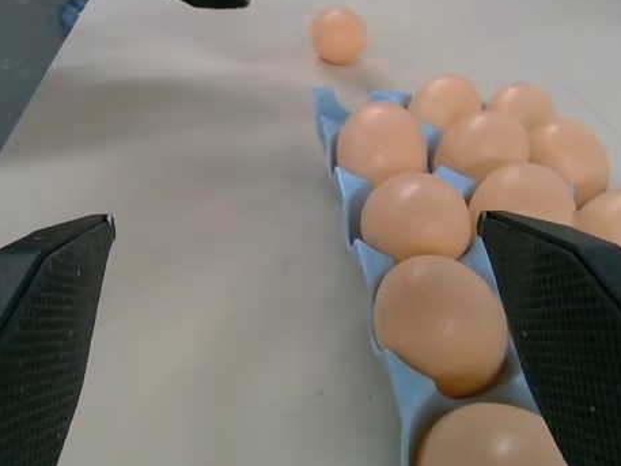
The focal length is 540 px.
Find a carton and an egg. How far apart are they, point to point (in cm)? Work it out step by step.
Carton: pixel (349, 203), depth ≈ 22.8 cm
Egg: pixel (339, 34), depth ≈ 40.5 cm
Offset in the image plane ≈ 12.2 cm
Depth offset = 40.5 - 22.8 = 17.7 cm
Total distance = √(offset in the image plane² + depth offset²) = √(12.2² + 17.7²) = 21.5 cm
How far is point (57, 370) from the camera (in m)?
0.076
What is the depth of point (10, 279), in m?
0.070
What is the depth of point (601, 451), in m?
0.068
